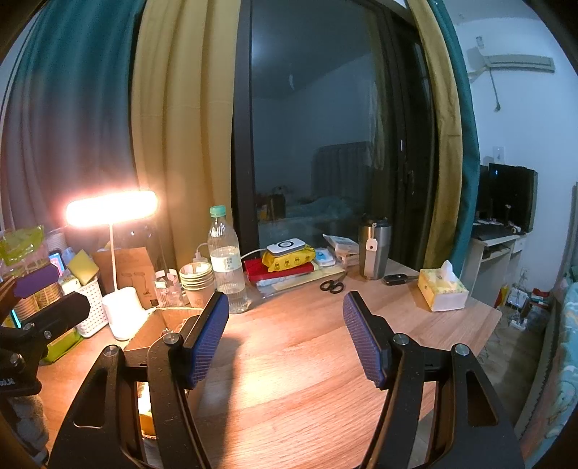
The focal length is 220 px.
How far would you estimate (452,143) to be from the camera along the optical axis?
781 millimetres

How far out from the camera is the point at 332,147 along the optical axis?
2.817 feet

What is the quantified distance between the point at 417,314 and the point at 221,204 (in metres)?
0.546

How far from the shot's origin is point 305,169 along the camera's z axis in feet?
2.647

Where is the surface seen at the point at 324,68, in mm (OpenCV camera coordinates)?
(165, -718, 748)

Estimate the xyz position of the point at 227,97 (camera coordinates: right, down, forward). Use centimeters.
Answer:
(-14.8, -35.4, 47.6)

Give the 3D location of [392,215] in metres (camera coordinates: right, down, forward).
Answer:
(0.581, -0.110, 1.114)

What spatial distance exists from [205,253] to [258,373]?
37.4cm

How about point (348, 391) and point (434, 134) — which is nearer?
point (348, 391)

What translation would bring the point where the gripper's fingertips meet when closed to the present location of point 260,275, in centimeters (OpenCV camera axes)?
(-6.6, 6.7, 44.2)

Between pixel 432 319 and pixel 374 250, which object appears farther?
pixel 374 250

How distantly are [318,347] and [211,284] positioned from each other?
0.248 meters

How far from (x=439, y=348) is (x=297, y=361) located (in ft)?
0.849

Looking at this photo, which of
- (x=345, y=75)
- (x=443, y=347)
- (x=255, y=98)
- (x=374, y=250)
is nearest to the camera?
(x=443, y=347)

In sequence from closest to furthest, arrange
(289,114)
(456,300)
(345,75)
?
1. (456,300)
2. (289,114)
3. (345,75)

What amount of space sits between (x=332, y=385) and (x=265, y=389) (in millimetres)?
100

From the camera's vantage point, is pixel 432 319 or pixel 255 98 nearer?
pixel 432 319

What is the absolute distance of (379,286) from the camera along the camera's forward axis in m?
0.522

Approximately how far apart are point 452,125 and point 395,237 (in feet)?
2.237

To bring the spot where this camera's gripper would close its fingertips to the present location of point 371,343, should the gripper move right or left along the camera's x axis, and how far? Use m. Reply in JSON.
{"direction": "right", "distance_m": 0.032}

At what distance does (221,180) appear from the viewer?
0.551 metres

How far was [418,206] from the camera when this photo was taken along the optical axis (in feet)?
3.352

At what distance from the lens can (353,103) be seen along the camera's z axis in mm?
879

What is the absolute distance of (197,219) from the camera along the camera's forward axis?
0.567 meters

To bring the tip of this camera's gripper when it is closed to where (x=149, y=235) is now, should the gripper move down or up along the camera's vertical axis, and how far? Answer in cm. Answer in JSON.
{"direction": "up", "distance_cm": 3.7}

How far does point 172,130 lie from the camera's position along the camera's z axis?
0.461 m

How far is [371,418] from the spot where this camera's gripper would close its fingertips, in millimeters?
244
